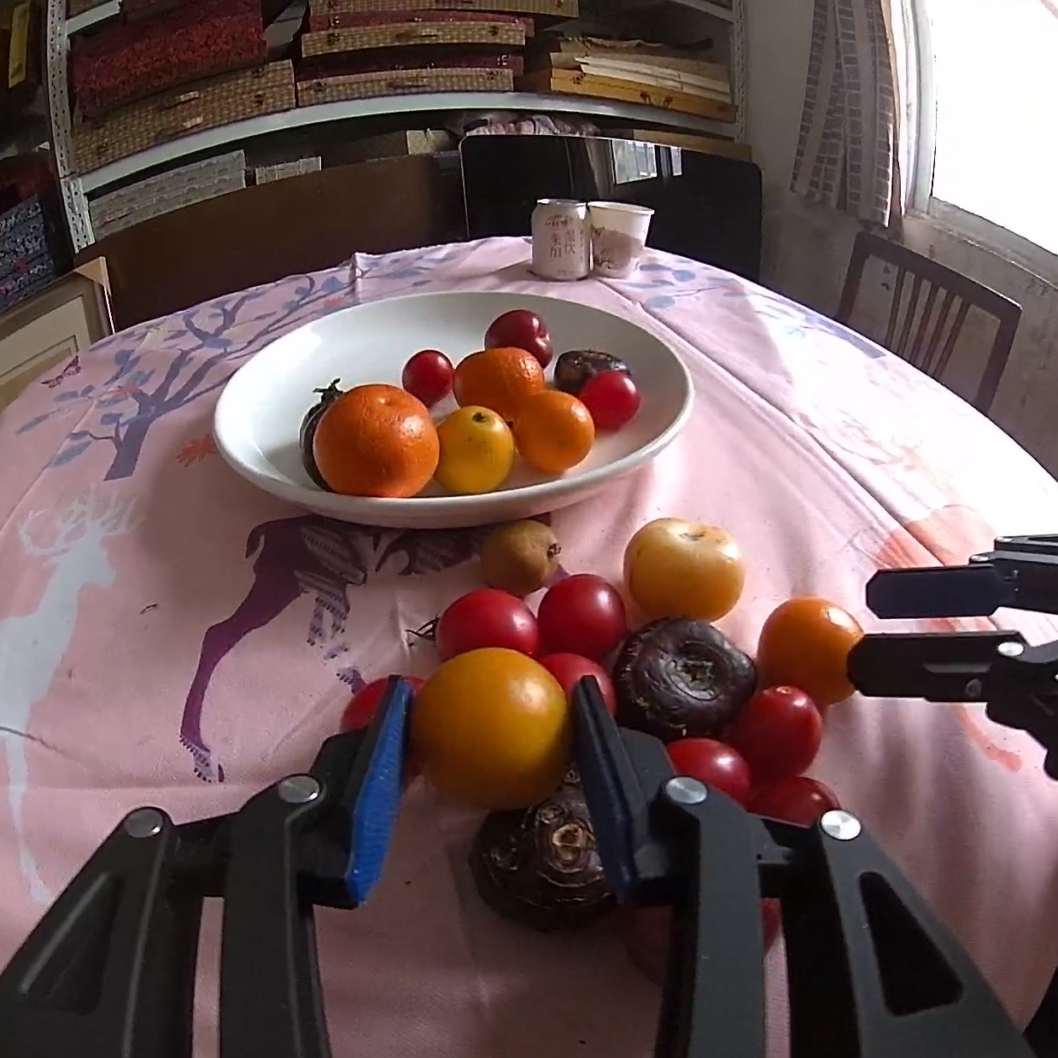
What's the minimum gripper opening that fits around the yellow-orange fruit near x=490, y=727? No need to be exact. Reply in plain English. The width across the yellow-orange fruit near x=490, y=727 works out to 3 cm.
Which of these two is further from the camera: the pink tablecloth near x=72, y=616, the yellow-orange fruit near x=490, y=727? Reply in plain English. Of the pink tablecloth near x=72, y=616 and the yellow-orange fruit near x=490, y=727, the more remote from the camera is the pink tablecloth.
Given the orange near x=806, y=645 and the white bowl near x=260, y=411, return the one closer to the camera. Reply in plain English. Out of the orange near x=806, y=645 and the white bowl near x=260, y=411, closest to the camera is the orange.
